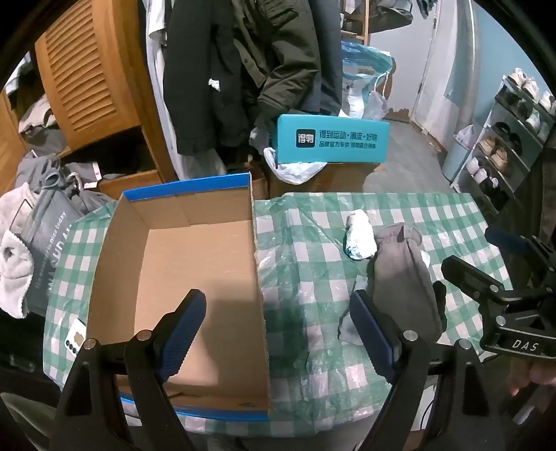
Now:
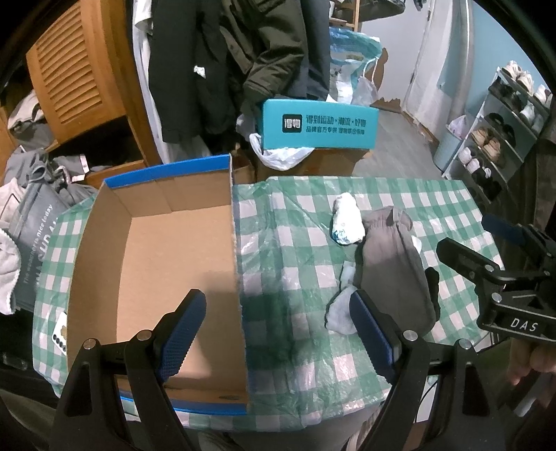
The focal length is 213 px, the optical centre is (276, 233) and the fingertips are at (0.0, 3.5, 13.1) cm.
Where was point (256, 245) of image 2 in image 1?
[273, 260]
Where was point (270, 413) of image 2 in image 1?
[284, 419]
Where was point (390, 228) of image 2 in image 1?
[400, 244]
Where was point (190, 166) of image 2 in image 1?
[211, 182]
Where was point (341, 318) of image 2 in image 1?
[353, 329]
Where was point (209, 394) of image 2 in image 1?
[229, 401]
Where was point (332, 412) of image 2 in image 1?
[343, 418]
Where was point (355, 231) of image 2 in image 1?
[367, 247]
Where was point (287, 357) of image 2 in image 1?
[302, 366]
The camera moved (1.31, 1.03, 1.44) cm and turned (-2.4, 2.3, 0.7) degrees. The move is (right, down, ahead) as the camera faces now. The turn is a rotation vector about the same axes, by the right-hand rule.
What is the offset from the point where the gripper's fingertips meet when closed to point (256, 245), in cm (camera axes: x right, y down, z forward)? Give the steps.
Same point in image 1: (273, 260)
Lens distortion: small
With the camera's turn undone = (273, 260) rotated by (2.4, -2.3, -0.7) degrees = (265, 251)
Shift in x = 265 − 256 = 9 px, too small to triangulate
Estimated depth ≈ 32.7 cm
Right of the camera = (x − centre x) × depth / focal length = (256 − 276) × 32.7 / 213 = -3.1 cm
Down from the camera = (y − centre y) × depth / focal length = (245 − 233) × 32.7 / 213 = 1.8 cm
From the fingertips = (right, down, depth) − fingertips = (-3.1, 1.8, 32.7) − (0.0, 3.5, 13.1) = (-3.1, -1.7, 19.6) cm
If I closed now, would that point be between the fingertips? no
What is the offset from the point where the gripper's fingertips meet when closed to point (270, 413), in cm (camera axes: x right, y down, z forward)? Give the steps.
Same point in image 1: (284, 419)
Lens distortion: too large to triangulate
Estimated depth ≈ 19.9 cm
Right of the camera ≈ -0.8 cm
Down from the camera ≈ 22.7 cm
From the fingertips = (right, down, depth) − fingertips = (-0.8, 22.7, 19.9) − (0.0, 3.5, 13.1) = (-0.8, 19.2, 6.8) cm
If I closed now, would that point be between the fingertips? no
